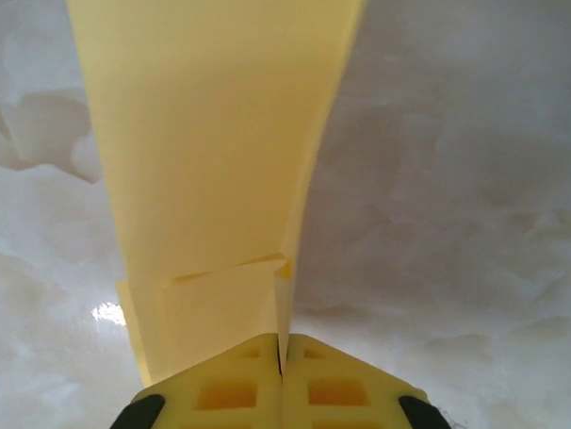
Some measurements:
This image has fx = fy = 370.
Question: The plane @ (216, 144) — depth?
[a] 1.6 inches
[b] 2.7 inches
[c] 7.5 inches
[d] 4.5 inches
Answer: d

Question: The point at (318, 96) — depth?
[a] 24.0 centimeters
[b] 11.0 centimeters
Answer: b

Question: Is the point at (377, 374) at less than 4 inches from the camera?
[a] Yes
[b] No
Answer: a

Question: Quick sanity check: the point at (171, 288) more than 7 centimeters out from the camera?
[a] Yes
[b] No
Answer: a

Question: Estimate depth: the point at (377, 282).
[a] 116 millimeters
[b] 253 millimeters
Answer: a

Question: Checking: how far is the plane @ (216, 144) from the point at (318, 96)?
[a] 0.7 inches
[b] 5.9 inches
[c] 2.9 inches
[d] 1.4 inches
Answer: d

